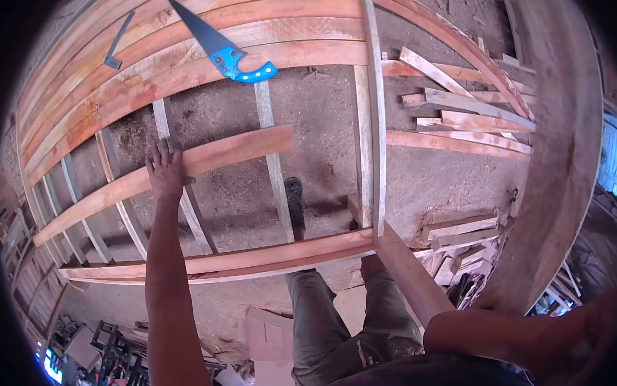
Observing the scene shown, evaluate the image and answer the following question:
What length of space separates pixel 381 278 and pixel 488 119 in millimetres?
1162

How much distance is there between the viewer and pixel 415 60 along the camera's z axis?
0.715m

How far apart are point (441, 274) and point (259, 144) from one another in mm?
1609

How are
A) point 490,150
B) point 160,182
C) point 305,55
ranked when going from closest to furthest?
point 160,182, point 305,55, point 490,150

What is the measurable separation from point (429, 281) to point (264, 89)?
0.668 metres

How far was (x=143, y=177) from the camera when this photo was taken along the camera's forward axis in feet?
1.602

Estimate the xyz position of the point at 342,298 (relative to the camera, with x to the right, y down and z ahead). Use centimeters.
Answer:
(20.9, 66.5, 119.7)

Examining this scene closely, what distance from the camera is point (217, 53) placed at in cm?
40.0

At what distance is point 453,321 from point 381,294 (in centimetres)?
47.5

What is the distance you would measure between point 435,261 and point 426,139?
3.054ft

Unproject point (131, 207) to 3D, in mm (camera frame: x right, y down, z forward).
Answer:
(-681, 46, 593)

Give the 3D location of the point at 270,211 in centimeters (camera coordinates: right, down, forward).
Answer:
(-18.6, 8.9, 101.7)

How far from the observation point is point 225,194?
0.954 m

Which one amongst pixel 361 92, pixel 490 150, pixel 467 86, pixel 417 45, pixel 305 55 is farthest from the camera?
pixel 490 150

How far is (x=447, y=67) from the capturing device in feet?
2.499

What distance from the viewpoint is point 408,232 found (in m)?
1.203

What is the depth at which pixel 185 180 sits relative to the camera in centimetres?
51.0

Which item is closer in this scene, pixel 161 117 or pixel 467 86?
pixel 161 117

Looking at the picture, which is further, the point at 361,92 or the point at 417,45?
the point at 417,45

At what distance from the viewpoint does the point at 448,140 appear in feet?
3.132

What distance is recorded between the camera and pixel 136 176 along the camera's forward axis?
49.0 centimetres

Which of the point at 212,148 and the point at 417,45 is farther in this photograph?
the point at 417,45

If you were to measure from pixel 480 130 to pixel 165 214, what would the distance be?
1.535m
